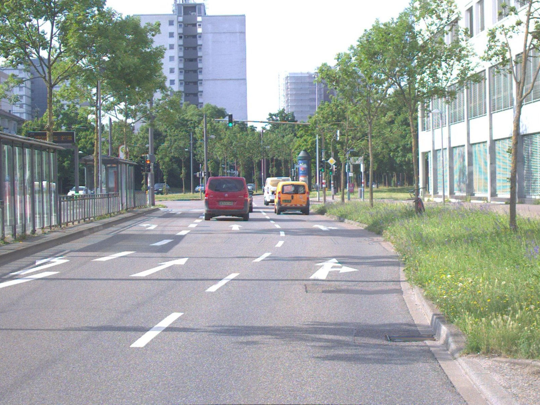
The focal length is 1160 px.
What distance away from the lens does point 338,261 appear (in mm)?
22576

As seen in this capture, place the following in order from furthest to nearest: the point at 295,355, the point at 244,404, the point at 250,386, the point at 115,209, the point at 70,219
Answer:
the point at 115,209 → the point at 70,219 → the point at 295,355 → the point at 250,386 → the point at 244,404

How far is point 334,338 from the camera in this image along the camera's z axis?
11.9 m

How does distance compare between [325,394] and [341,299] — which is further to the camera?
[341,299]

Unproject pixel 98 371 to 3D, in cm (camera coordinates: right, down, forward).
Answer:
(-141, 138, 952)

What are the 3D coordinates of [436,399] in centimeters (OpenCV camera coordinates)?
(122, 144, 852)

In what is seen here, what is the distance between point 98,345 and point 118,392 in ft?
7.88

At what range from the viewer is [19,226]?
26861 mm

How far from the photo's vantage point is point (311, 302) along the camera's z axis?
1531 cm

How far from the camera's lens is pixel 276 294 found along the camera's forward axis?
1628 cm

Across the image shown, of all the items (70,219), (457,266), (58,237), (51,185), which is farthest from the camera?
(70,219)

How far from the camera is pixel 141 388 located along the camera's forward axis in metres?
8.84

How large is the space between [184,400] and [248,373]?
142 centimetres

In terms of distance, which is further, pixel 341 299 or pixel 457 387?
pixel 341 299

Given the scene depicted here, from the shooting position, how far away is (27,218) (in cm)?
2783

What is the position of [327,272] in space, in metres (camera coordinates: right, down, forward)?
(0.98, 1.19, 19.85)

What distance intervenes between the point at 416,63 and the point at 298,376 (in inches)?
1135

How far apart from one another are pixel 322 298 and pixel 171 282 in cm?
302

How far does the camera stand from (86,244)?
2769 centimetres

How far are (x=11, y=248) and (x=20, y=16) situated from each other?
55.4 ft

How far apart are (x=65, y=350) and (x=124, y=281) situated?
274 inches

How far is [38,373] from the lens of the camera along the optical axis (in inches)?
370

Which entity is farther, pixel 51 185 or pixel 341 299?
pixel 51 185
